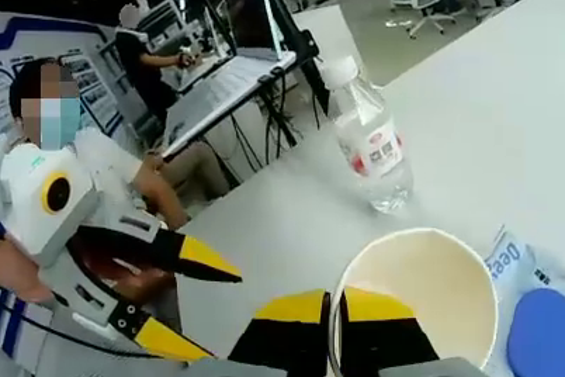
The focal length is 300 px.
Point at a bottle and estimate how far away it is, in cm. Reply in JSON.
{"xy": [370, 142], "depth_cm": 25.9}
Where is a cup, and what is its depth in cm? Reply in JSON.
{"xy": [419, 266], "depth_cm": 11.5}
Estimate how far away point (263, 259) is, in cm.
34.5
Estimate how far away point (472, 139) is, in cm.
35.0
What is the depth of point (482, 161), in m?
0.317
